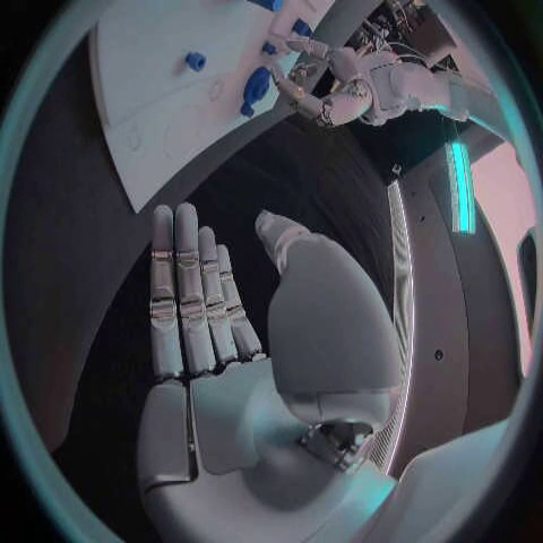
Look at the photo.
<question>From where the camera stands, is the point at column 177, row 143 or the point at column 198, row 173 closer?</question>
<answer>The point at column 177, row 143</answer>
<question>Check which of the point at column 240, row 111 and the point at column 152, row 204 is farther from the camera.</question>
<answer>The point at column 240, row 111</answer>
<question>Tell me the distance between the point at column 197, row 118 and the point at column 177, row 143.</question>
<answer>Around 1.5 in</answer>
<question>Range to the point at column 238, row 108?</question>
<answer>Around 8.0 in</answer>
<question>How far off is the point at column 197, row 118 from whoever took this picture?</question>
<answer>Around 5.8 in</answer>
